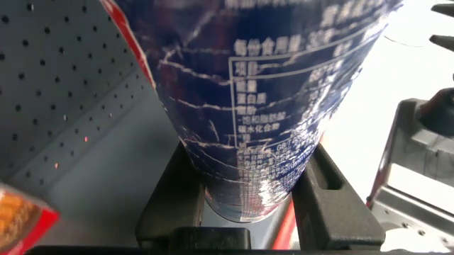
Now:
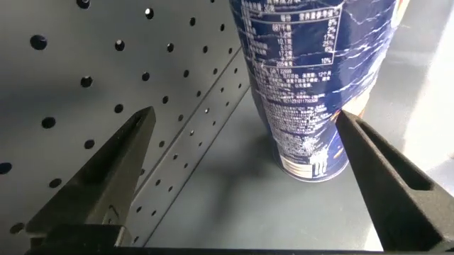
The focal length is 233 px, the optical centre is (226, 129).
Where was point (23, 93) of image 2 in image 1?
out of view
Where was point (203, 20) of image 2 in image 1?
[96, 52]
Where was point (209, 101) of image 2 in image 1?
[103, 98]
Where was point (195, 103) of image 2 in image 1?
[91, 97]
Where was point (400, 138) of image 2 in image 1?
hidden
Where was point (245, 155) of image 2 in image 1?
[126, 135]
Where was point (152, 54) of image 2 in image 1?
[60, 65]
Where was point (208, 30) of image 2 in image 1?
[100, 57]
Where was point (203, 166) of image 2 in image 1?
[98, 140]
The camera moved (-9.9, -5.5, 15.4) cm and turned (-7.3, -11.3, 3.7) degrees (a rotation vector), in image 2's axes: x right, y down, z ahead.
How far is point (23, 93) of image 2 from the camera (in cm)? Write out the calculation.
Match in image 1: out of view, so can't triangulate
Estimated depth: about 9.0 cm
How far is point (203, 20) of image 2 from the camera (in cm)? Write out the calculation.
Match in image 1: (96, 52)
Lens distortion: small
Without the rotation = (96, 52) rotated by (7.3, 11.3, -3.7) degrees = (141, 33)
Shift in x = 141 - 203 = -62 px
Pixels from centre = 141 - 226 = -85 px
Depth = (focal length * move right - pixels from centre * move ahead) / shift = (233 * (-9.9) - (-85) * 15.4) / (-62) = (-2306.7 - (-1309)) / (-62) = -997.7 / (-62) = 16.1 cm
